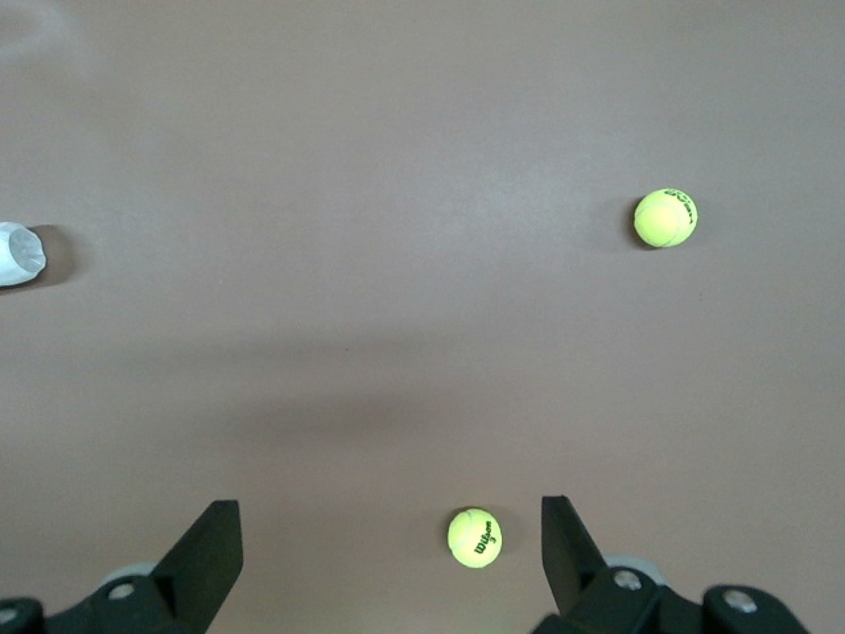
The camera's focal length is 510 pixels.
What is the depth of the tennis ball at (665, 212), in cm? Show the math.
Actual size ≈ 6.3 cm
Edges: (665, 189), (665, 246)
Size in the image = 246 - 189 = 57 px
Depth = focal length × actual size / size in the image = 510 × 6.3 / 57 = 56.4 cm
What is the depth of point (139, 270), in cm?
64.8
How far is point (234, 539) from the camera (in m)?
0.144
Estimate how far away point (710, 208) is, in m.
0.615
